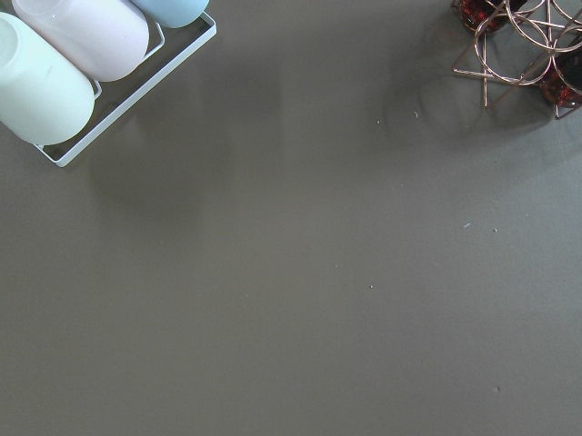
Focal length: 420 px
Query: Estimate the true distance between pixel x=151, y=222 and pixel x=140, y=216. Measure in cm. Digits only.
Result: 1.2
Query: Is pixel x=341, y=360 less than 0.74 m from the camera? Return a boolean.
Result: true
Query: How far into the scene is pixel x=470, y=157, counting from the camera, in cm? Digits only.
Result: 47.7
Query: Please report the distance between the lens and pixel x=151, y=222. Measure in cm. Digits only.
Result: 42.6
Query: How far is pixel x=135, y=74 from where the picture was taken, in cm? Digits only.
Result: 45.7
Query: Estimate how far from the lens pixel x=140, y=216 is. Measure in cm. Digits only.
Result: 42.6
